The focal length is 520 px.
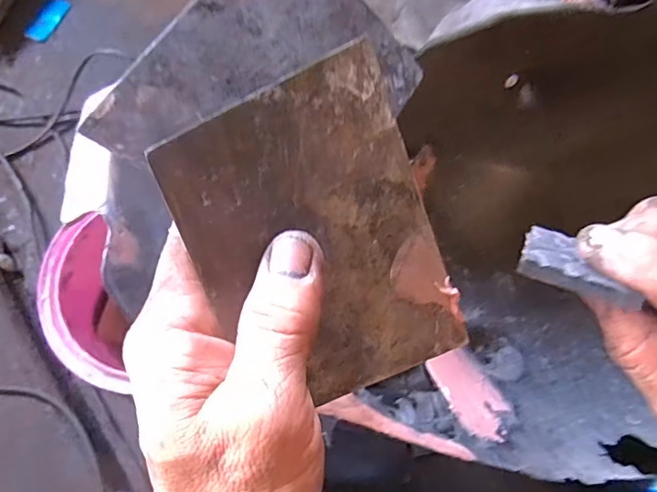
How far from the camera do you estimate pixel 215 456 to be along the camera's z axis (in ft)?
0.464

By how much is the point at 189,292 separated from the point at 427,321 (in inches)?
3.71

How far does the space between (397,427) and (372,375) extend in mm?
134

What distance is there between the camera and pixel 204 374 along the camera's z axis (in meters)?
0.151

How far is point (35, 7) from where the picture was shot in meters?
0.686

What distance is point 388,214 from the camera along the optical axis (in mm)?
194

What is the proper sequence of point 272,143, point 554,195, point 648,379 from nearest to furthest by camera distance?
point 272,143 < point 648,379 < point 554,195

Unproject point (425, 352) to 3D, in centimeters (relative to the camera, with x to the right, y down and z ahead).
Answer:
(3.7, 4.2, 20.4)

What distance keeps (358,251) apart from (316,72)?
2.52 inches

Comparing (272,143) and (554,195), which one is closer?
(272,143)

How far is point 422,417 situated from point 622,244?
1.203ft

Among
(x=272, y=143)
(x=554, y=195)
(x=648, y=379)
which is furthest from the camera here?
(x=554, y=195)

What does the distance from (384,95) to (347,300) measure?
75 mm

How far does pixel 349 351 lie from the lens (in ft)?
0.621

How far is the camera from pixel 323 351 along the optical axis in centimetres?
18.4

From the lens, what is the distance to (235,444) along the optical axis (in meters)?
0.141

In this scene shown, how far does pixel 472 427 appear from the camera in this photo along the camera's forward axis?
371 millimetres

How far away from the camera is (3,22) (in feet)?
2.204

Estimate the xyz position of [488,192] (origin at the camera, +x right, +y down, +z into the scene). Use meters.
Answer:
(0.165, -0.055, 0.549)

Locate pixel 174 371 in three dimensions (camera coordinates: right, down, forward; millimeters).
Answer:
(-45, 36, 148)
